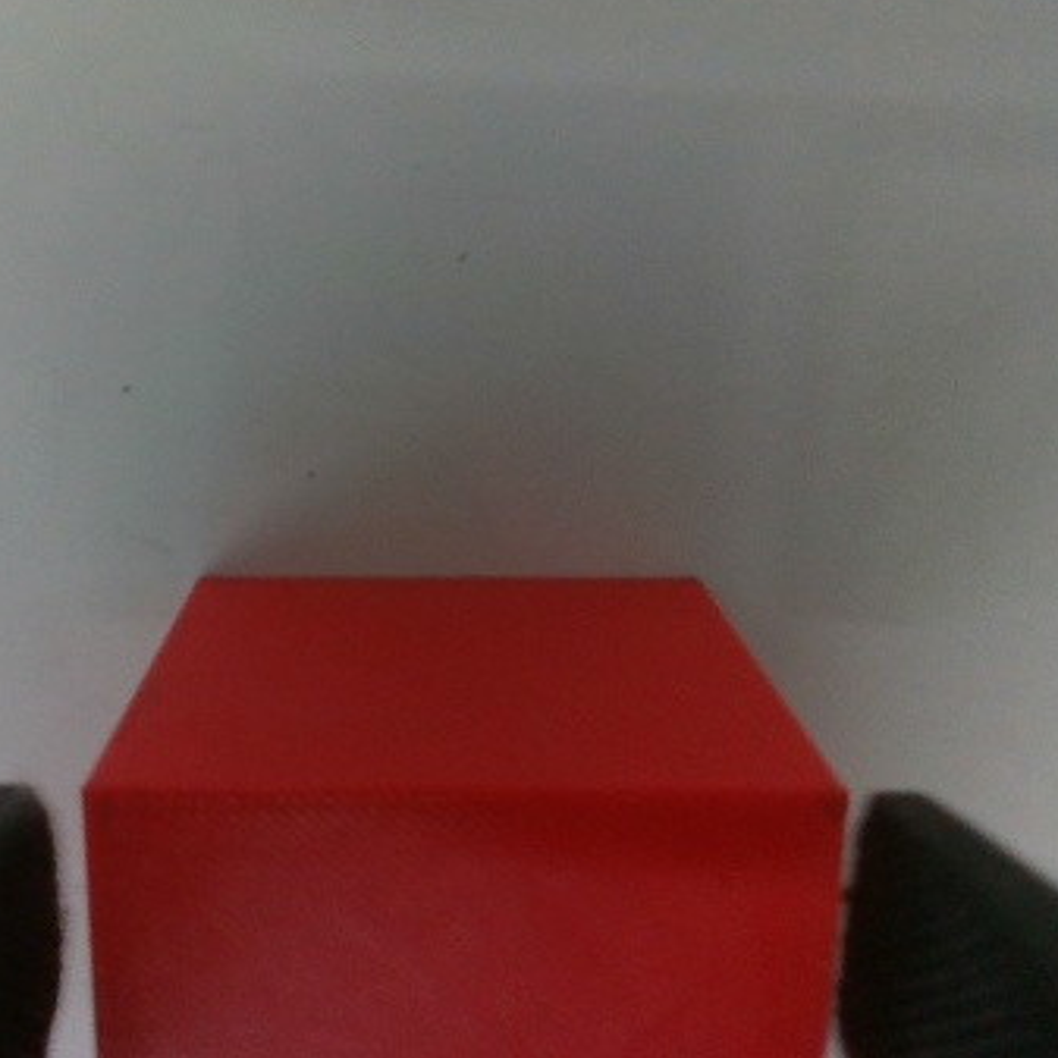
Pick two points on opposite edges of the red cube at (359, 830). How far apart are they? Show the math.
Physical size ~ 5.0 cm
Opposite edges: (86, 830), (842, 830)
Size in the image = 842 - 86 = 756 px
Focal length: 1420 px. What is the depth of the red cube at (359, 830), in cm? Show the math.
Distance = focal length * physical size / size in the image = 1420 * 5.0 / 756 = 9.4 cm
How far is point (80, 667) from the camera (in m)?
0.14
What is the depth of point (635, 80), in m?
0.13
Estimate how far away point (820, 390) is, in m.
0.13
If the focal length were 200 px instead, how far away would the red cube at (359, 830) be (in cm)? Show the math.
Distance = focal length * physical size / size in the image = 200 * 5.0 / 756 = 1.3 cm
